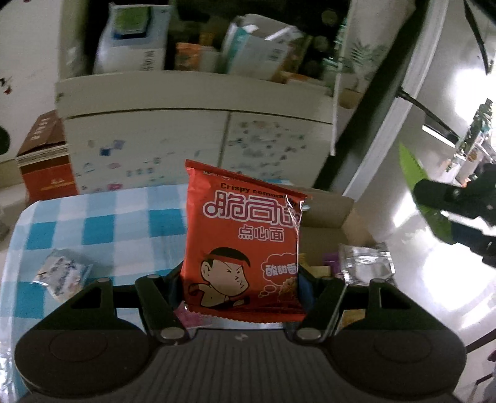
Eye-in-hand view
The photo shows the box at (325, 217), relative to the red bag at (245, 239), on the right.
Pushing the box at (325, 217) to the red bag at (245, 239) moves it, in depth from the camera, closer
